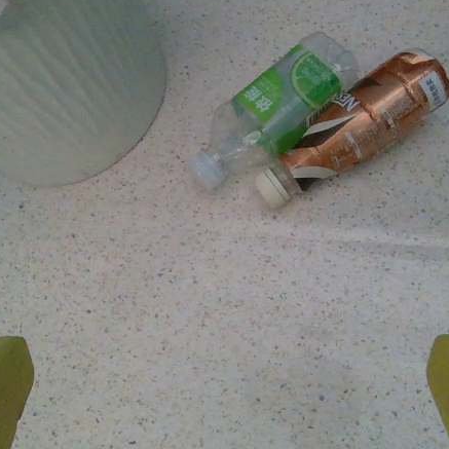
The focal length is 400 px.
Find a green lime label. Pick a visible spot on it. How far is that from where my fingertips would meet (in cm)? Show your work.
Where the fingertips would meet: at (228, 355), depth: about 9.3 cm
Green lime label: at (315, 83), depth: about 32.0 cm
Ahead = object depth - fingertip depth = 32.0 - 9.3 = 22.7 cm
Right of the fingertips: about 7.3 cm
Down from the fingertips: about -13.2 cm
Straight-line distance = sqrt(ahead^2 + right^2 + down^2) = sqrt(22.7^2 + 7.3^2 + (-13.2)^2) = 27.3 cm
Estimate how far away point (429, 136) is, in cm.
34.3
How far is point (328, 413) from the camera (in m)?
0.287
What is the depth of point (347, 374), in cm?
29.3
